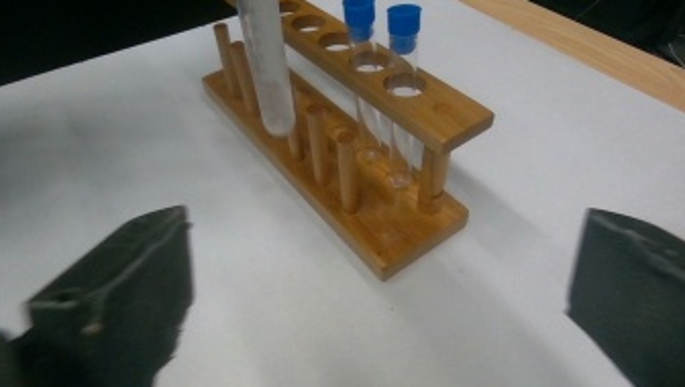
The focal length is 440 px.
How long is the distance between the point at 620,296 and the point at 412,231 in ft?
0.591

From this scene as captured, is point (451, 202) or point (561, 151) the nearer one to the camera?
point (451, 202)

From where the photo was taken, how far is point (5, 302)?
0.816ft

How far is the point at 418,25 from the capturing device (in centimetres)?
21.3

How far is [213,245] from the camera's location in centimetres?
27.2

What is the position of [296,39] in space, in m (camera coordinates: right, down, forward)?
(-0.028, -0.094, 0.273)

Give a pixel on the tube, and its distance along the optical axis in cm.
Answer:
[261, 53], 18.1 cm

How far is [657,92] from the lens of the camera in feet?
1.303

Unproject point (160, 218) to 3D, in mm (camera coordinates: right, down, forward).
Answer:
(-34, 5, 81)

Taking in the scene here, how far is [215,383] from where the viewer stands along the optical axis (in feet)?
0.700

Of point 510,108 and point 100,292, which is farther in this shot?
point 510,108

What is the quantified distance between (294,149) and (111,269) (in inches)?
9.23

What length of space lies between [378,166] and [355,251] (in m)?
0.064

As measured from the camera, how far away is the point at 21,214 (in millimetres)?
296

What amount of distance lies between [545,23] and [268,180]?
372 millimetres

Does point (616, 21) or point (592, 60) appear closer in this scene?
point (592, 60)

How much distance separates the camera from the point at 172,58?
43.0 cm

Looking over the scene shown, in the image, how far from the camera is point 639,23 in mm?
1398
